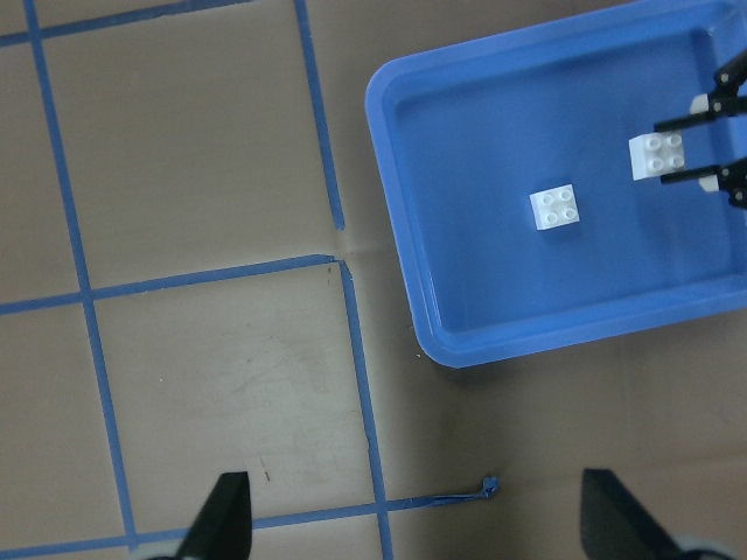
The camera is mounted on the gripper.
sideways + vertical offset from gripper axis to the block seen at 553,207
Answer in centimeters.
The sideways and vertical offset from the gripper's axis to the block seen at 553,207 is 14 cm to the right and 9 cm up.

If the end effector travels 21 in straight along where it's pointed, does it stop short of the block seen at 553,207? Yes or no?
no

